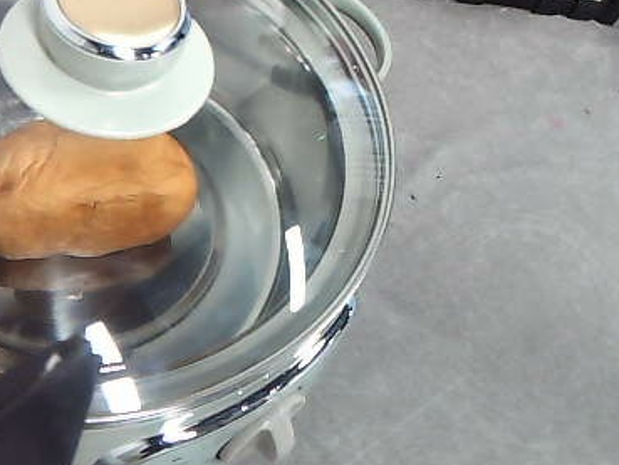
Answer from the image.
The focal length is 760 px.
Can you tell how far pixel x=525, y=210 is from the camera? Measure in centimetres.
52.2 centimetres.
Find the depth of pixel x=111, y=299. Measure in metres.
0.374 metres.
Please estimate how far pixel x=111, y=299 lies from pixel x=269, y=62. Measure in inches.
5.4 inches.
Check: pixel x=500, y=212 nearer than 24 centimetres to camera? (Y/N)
N.
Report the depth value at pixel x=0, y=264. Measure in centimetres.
36.6 centimetres.
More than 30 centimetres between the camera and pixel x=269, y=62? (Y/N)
Y.
